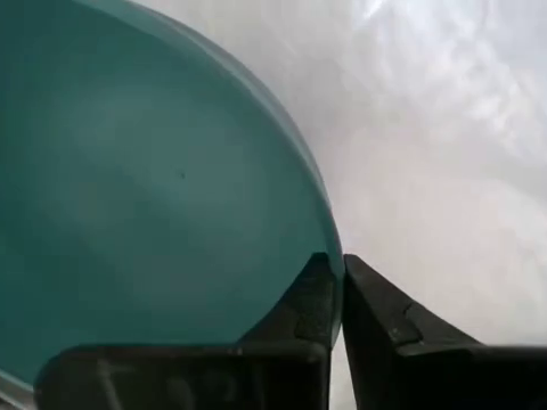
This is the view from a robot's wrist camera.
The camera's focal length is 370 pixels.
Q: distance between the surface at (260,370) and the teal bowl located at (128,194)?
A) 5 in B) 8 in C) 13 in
A
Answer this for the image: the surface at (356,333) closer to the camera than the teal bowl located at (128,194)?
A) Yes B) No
A
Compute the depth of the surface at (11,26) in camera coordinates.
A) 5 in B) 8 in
A
